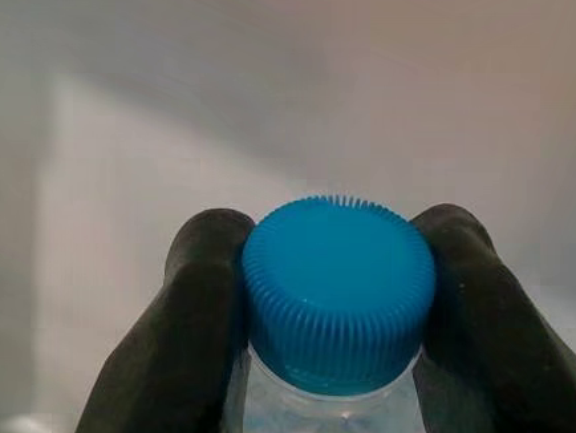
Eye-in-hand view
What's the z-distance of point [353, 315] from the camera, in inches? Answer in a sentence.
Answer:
The range from the camera to point [353, 315] is 2.8 inches.
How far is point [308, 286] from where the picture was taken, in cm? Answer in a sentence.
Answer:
The distance from the camera to point [308, 286] is 7.5 centimeters.
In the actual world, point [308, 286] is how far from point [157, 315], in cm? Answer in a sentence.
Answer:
The vector from point [308, 286] to point [157, 315] has a length of 2.1 centimeters.
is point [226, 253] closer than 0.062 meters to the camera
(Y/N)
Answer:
N
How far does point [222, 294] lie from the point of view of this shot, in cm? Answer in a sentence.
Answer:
The depth of point [222, 294] is 6.9 centimeters.
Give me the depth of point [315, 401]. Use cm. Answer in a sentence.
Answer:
The z-distance from the camera to point [315, 401] is 8.5 centimeters.
